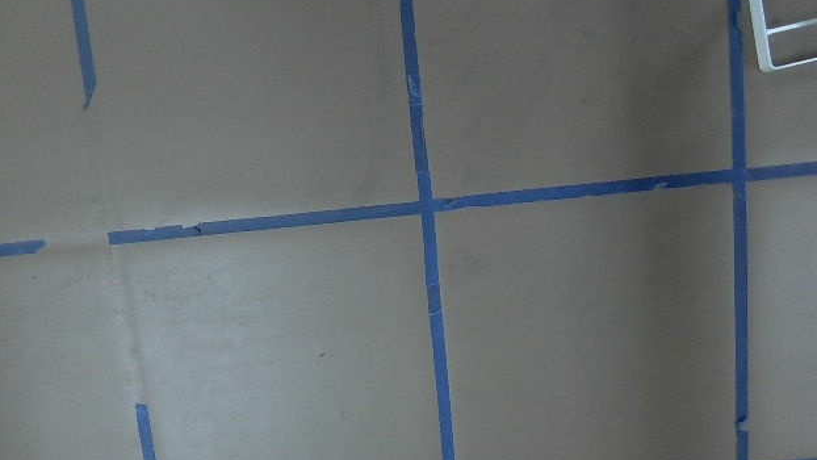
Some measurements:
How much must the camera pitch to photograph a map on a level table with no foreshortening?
Approximately 5 degrees
